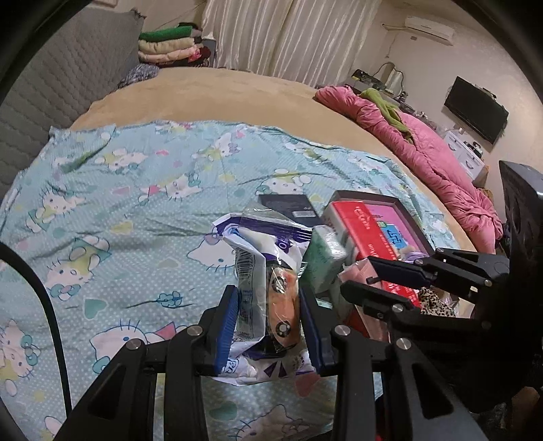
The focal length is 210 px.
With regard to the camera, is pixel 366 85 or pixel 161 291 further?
pixel 366 85

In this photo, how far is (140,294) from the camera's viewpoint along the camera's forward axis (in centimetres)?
19.4

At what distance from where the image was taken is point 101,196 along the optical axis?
0.262 metres

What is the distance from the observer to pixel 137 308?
0.187 meters

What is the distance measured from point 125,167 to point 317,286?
0.404 m

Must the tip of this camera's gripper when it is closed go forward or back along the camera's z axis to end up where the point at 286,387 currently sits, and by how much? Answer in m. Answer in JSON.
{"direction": "forward", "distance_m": 0.048}

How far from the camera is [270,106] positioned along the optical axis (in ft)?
2.374

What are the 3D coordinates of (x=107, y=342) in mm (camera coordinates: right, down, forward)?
(-172, 111, 148)

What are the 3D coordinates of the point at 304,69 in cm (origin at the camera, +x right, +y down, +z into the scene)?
(48.6, -234.9, 219.3)

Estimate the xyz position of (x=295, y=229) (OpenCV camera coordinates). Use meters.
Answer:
(0.016, -0.005, 0.131)

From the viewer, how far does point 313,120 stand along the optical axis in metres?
0.741

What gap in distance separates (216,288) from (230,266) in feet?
0.129

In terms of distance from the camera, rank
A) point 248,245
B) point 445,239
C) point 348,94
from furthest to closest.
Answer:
point 348,94
point 445,239
point 248,245

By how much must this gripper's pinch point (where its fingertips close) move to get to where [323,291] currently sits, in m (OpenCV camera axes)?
(0.074, 0.039, 0.139)

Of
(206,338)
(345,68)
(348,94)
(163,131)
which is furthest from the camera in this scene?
(345,68)

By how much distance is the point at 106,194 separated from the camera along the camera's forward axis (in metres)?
0.268

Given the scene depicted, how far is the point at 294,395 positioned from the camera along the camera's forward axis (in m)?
0.174

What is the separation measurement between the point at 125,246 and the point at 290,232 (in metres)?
0.232

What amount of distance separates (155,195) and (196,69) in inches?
57.31

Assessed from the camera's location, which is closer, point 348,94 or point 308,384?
point 308,384

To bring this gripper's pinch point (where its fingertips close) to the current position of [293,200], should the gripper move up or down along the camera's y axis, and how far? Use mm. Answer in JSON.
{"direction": "up", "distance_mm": 86}

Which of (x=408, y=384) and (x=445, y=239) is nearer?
(x=408, y=384)

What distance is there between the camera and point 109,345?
0.148 metres

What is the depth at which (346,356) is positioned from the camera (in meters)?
0.062

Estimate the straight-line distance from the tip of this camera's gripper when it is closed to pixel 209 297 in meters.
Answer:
0.119

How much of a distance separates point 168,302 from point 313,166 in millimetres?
440

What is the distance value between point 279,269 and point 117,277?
20.6cm
